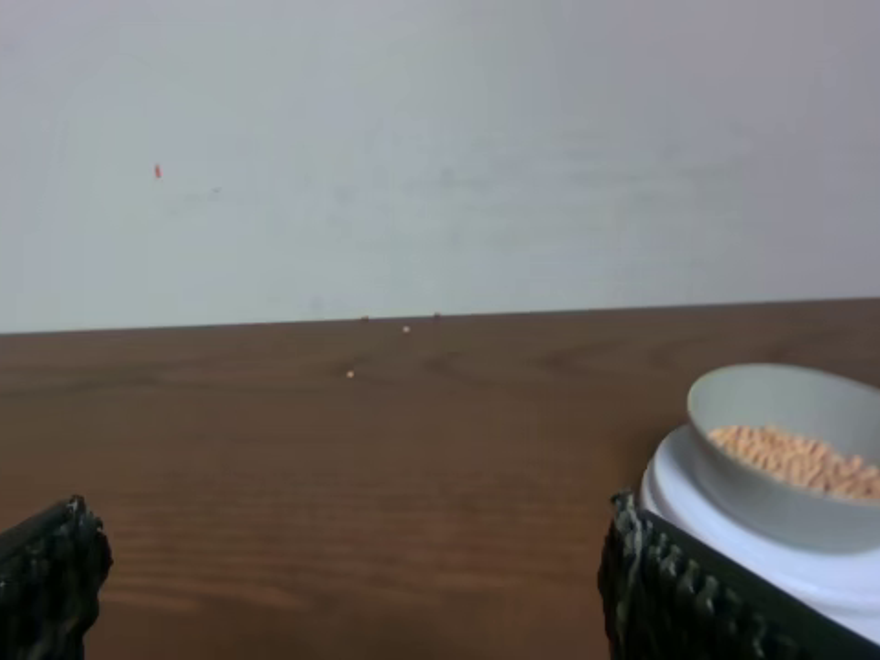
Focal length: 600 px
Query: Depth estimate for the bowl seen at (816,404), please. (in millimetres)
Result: 351
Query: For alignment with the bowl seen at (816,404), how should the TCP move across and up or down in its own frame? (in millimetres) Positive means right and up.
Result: 273, -122
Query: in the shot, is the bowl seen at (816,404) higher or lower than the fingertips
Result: higher
